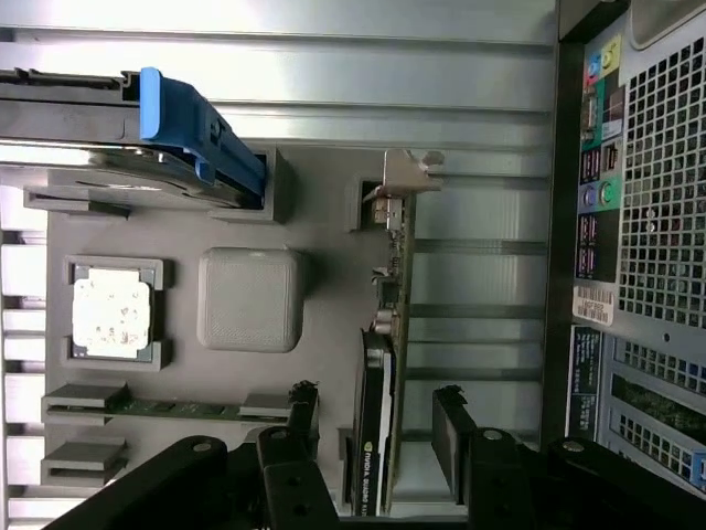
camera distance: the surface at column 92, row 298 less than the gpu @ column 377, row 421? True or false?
false
